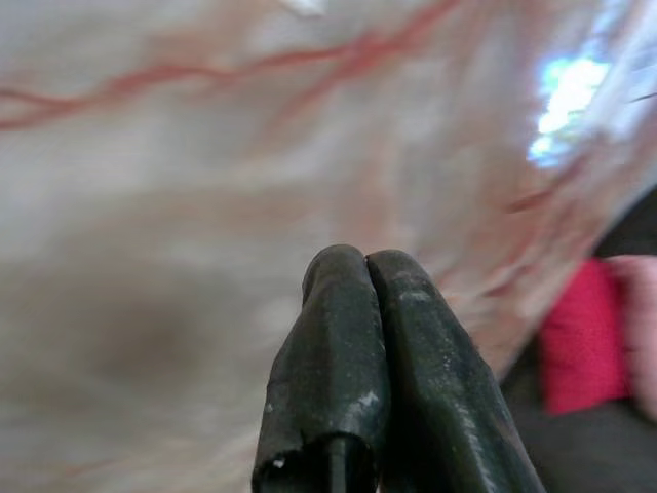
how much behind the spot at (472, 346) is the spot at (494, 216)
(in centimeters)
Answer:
19.1 centimeters.
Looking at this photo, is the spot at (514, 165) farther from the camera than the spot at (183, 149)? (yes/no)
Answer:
Yes.
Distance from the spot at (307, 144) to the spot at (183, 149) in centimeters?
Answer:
4.2 centimeters.
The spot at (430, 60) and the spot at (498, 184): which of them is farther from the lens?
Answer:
The spot at (498, 184).
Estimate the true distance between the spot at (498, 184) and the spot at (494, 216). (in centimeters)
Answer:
2.7 centimeters.
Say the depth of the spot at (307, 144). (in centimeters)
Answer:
14.0 centimeters.
